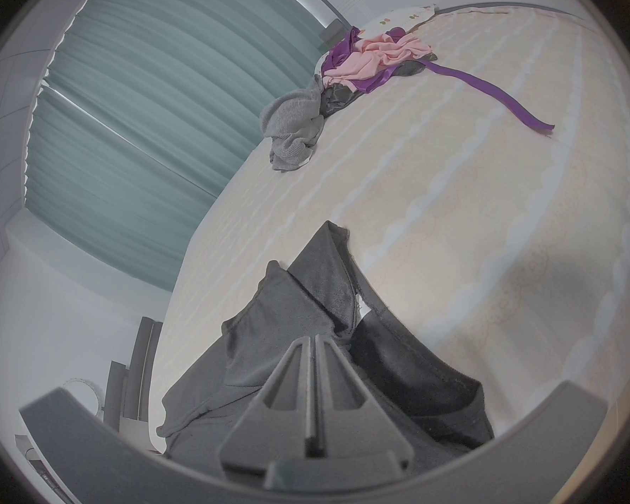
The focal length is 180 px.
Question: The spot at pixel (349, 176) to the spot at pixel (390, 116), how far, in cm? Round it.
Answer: That's roughly 12 cm.

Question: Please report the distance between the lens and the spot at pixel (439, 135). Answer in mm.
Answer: Somewhere near 146 mm.

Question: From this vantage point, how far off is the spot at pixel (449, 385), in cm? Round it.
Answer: 7 cm or so.

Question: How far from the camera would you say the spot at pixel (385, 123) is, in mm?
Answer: I'd estimate 217 mm.

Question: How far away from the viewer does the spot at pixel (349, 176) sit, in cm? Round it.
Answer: Approximately 22 cm.

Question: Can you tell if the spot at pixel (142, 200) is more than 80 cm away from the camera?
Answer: Yes

